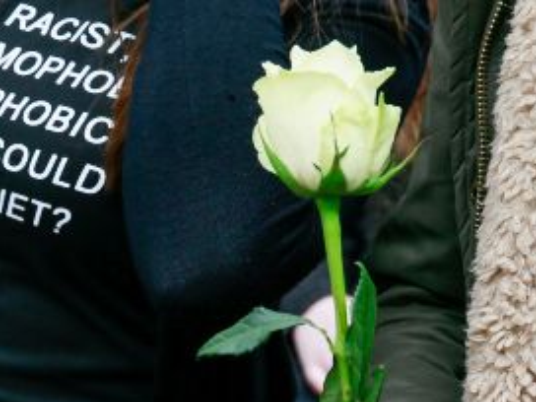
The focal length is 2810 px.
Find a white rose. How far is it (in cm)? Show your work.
Pixel: (326, 123)
Endpoints: (292, 48), (359, 194)
Apparent span = √((359 − 292)² + (194 − 48)²) = 161 px
Physical span ≈ 7.0 cm
Distance from the camera = focal length × physical span ÷ apparent span = 2810 × 7.0 ÷ 161 = 122.2 cm
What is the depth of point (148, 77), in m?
1.693
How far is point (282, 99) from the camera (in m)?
1.222
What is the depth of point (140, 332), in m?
1.786
